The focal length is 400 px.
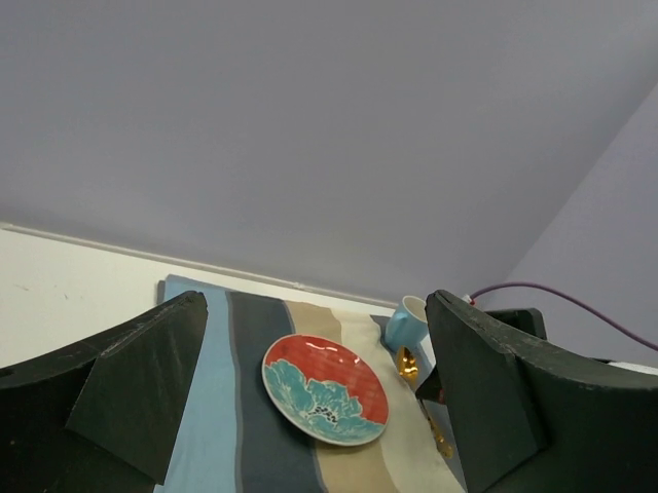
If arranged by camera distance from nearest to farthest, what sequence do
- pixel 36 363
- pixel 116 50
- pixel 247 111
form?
pixel 36 363, pixel 116 50, pixel 247 111

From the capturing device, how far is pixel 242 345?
0.64 m

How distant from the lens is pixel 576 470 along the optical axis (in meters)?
0.07

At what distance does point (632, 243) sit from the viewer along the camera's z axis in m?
0.83

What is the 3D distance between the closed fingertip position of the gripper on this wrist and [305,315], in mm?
640

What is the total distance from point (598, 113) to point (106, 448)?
1.06 metres

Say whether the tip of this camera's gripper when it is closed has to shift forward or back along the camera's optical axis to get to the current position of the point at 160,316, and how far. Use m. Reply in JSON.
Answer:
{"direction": "back", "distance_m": 0.036}

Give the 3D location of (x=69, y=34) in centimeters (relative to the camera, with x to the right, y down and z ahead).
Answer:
(-36.4, -30.2, 55.1)

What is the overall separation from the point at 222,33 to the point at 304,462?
62.2cm

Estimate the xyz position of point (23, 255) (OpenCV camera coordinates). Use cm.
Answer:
(-47.5, 0.4, 61.2)

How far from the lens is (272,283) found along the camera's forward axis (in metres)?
0.86

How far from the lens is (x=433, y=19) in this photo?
66.4 cm

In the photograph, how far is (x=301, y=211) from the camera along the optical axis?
808mm

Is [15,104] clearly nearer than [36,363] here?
No

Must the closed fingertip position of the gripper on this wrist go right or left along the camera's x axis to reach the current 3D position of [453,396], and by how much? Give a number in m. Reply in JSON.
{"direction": "right", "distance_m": 0.043}

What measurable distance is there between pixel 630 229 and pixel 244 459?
2.864 ft

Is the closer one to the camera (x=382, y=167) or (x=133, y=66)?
(x=133, y=66)

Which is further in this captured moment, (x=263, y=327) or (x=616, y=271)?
(x=616, y=271)

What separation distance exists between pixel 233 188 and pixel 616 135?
0.86 m

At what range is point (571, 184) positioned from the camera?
96.0cm

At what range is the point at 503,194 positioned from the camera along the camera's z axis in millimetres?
922

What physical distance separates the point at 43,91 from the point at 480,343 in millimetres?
713

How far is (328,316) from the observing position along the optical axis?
812mm

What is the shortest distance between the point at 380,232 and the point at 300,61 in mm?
394

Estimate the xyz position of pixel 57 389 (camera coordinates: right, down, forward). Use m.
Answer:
(-0.049, 0.024, 0.070)

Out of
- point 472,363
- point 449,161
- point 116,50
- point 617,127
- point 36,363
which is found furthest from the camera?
point 617,127

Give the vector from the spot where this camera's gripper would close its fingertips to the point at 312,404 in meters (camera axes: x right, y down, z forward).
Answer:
(-0.024, 0.212, 0.454)
